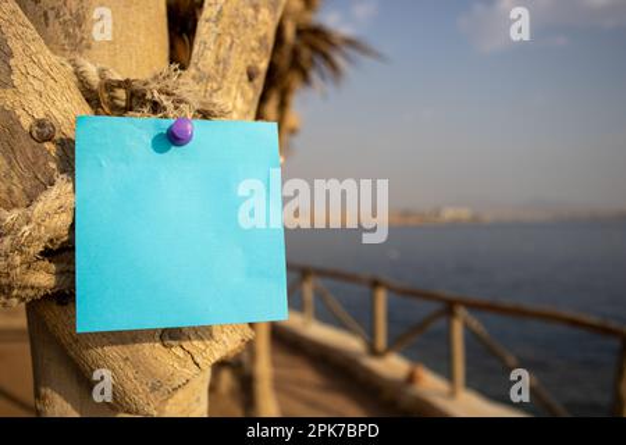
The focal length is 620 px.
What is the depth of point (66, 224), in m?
0.22
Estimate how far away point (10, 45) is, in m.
0.23
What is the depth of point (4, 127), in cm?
22.4
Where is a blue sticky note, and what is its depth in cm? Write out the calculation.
Pixel: (175, 225)
Endpoints: (86, 117), (253, 320)
Size in the image = √((253 - 86)² + (320 - 117)²) = 263 px
Real size ≈ 9.5 cm
Distance from the camera = focal length · real size / size in the image = 620 · 9.5 / 263 = 22.4 cm
